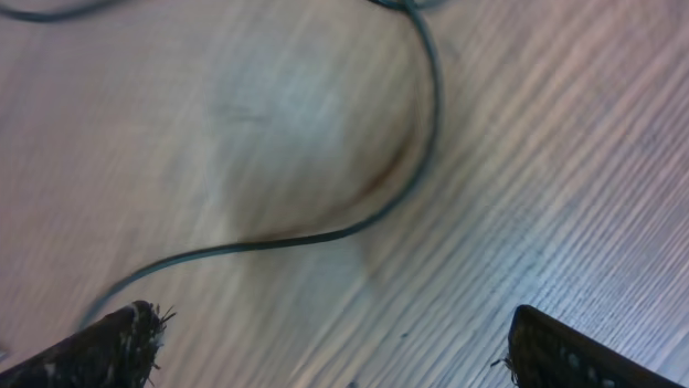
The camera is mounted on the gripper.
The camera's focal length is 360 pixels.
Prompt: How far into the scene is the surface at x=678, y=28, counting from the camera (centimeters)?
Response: 17.9 cm

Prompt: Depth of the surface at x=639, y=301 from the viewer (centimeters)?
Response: 20.0 cm

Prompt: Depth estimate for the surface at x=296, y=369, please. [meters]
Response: 0.208 m

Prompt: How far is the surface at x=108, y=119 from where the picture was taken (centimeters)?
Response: 18.8 cm

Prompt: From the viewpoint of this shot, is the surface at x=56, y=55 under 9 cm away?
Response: no

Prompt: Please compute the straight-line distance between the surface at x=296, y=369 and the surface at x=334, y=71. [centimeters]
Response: 16.8 cm

